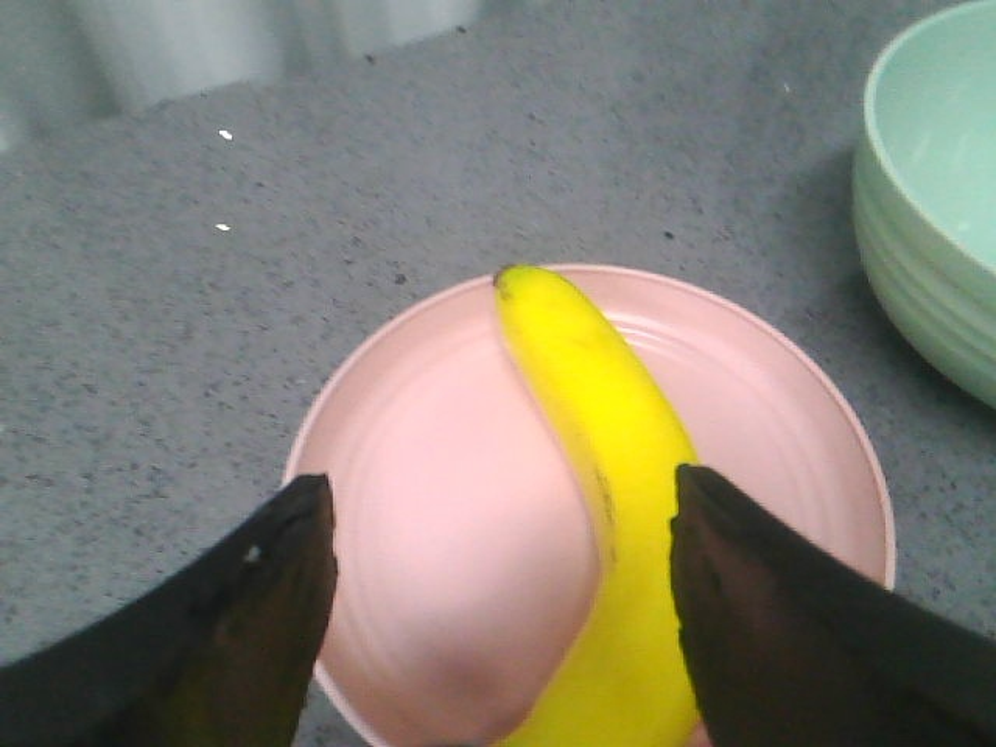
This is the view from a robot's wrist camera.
Best lateral move for the gripper to clear the bowl @ (925, 156): left.
From the camera's view, the hand is located, with respect to the banana @ (620, 691), on the left.
With the banana @ (620, 691) as reference, camera depth of the bowl @ (925, 156): farther.
Looking at the image, the bowl @ (925, 156) is positioned relative to the banana @ (620, 691) in this vertical direction: up.
